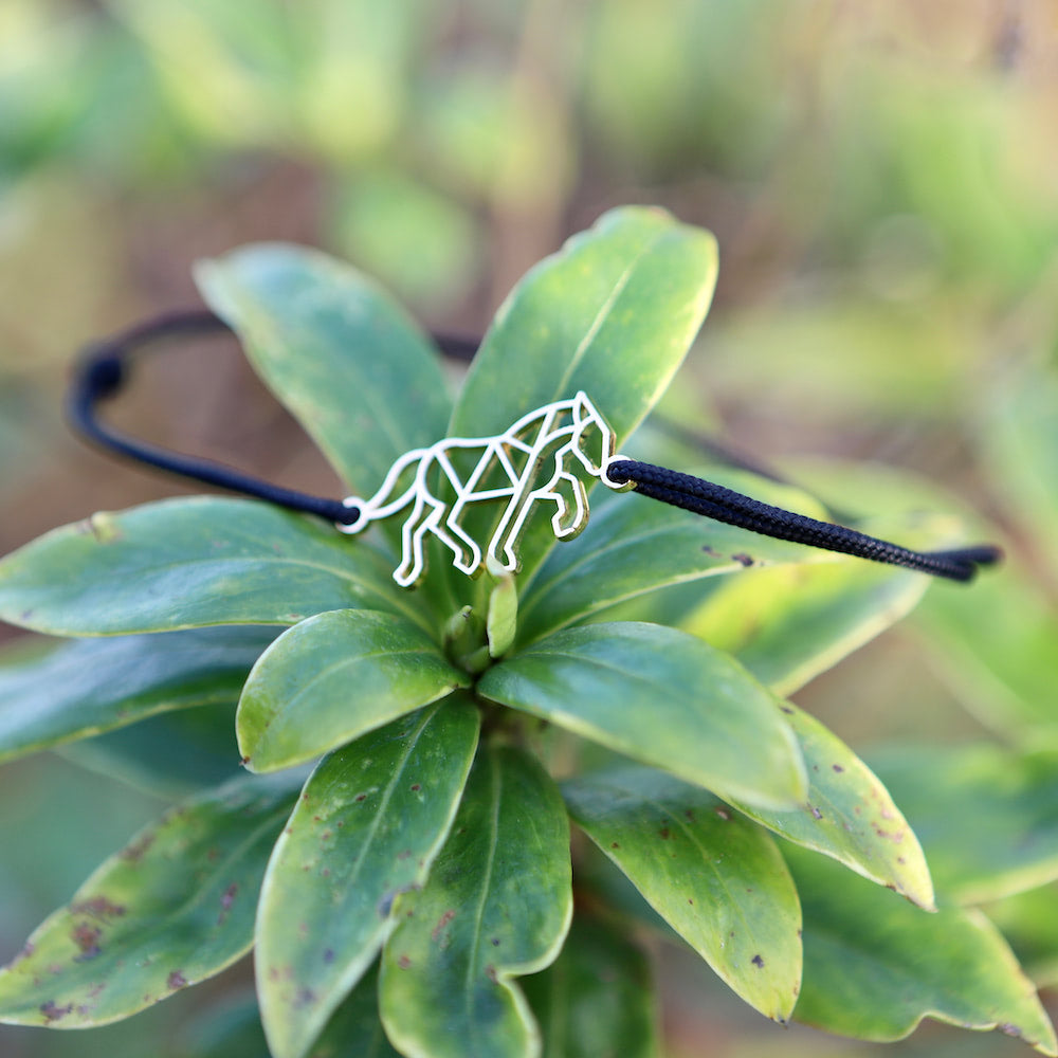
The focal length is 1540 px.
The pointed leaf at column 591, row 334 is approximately 14mm in width.
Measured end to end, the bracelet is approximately 71mm.
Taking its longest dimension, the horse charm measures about 21mm.
